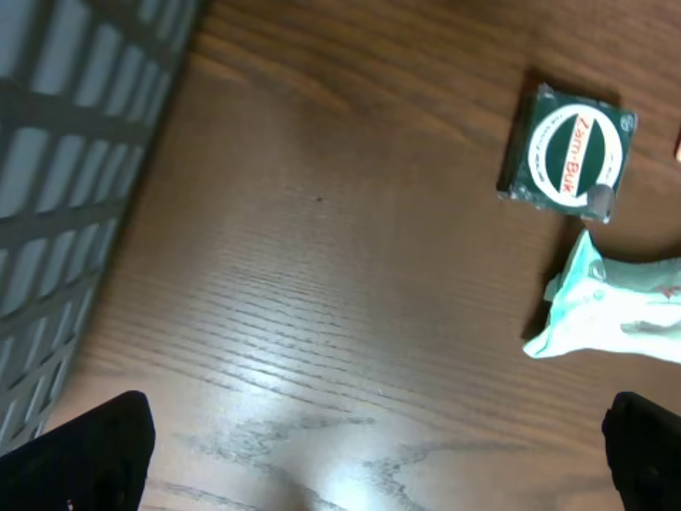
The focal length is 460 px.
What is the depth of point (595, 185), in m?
0.259
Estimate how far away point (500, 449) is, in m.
0.303
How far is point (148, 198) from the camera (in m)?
0.264
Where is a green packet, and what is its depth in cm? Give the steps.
Pixel: (568, 149)
Edges: (513, 137), (622, 169)
Apparent size = √((622 − 513)² + (169 − 137)²) = 114 px
True size ≈ 6.4 cm
Distance = focal length × true size ÷ apparent size = 460 × 6.4 ÷ 114 = 25.8 cm
